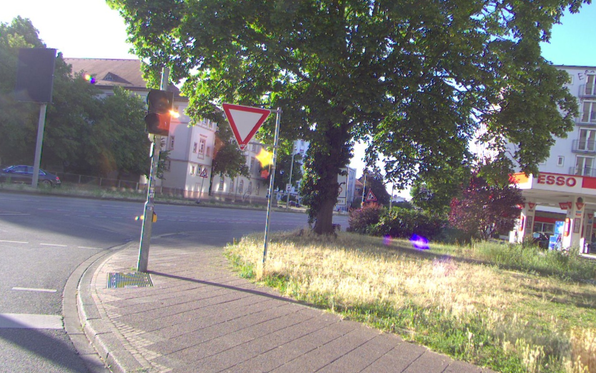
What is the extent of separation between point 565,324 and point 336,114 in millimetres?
6189

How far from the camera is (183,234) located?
581 inches

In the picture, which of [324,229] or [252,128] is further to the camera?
[324,229]

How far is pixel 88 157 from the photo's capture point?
4148cm

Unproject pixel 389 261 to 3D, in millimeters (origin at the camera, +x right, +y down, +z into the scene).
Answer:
(2351, 1843, 10784)

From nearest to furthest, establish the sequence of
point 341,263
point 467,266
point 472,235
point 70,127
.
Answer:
point 341,263, point 467,266, point 472,235, point 70,127

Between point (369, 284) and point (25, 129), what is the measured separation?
1812 inches

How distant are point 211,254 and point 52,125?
39277 mm

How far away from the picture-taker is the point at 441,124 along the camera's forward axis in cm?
984

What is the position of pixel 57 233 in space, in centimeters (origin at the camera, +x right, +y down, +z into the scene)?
(-646, 124, 1192)

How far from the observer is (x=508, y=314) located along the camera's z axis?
19.3ft

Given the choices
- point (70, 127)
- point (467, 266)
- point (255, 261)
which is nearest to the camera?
point (255, 261)

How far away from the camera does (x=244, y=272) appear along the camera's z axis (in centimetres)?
777

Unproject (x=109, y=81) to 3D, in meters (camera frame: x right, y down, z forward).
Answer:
(-25.46, -13.67, 60.56)

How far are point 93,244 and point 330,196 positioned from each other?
812 cm

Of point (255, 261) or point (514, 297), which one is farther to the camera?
point (255, 261)

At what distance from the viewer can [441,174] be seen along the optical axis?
10275mm

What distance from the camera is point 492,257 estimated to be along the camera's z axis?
46.8 ft

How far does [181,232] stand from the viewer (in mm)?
15154

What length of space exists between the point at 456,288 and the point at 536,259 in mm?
7112

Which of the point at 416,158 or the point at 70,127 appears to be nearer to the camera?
the point at 416,158

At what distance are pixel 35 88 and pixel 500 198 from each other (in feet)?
77.4

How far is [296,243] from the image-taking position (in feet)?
42.7
